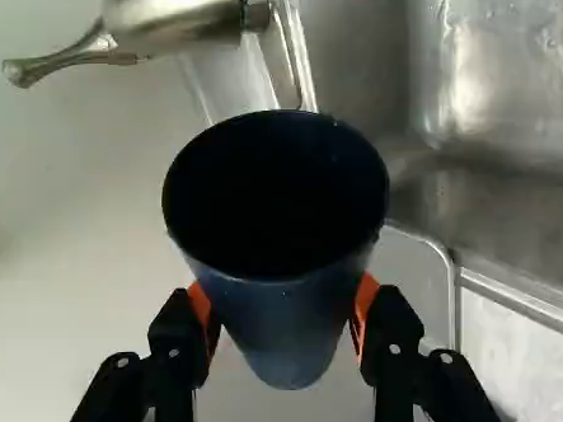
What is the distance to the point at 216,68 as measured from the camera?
0.433m

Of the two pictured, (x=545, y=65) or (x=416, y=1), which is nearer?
(x=545, y=65)

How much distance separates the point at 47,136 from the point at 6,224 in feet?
0.390

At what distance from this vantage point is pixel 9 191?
362 mm

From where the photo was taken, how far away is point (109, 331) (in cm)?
48.0

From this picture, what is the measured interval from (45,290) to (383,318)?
466 millimetres

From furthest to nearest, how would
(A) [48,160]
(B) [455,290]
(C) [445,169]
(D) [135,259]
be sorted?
(D) [135,259]
(C) [445,169]
(A) [48,160]
(B) [455,290]

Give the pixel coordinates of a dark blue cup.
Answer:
(289,334)

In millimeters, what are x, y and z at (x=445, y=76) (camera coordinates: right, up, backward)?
(232, 189, -433)

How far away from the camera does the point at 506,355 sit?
0.329m

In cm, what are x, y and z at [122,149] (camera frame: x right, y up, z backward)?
(-21.8, 8.4, -42.0)

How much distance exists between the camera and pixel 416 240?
342 millimetres

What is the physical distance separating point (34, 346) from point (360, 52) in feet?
1.974

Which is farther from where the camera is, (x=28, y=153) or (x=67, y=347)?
(x=67, y=347)

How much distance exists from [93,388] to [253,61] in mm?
445

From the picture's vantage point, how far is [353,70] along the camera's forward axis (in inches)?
15.68

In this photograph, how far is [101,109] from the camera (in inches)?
15.50

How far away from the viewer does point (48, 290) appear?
0.415 metres
